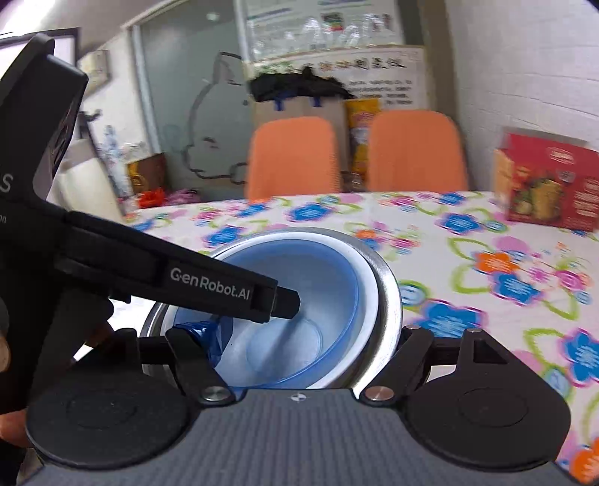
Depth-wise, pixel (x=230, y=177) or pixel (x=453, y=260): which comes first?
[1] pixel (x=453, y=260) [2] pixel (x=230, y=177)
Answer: [1]
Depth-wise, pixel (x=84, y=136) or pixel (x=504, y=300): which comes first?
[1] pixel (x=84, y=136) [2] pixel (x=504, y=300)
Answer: [2]
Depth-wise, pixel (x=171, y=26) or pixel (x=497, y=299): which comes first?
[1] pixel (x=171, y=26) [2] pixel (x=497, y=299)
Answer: [2]
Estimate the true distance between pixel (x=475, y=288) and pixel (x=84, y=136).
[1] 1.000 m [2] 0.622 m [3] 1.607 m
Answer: [1]
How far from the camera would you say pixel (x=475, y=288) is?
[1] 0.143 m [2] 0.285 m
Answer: [2]
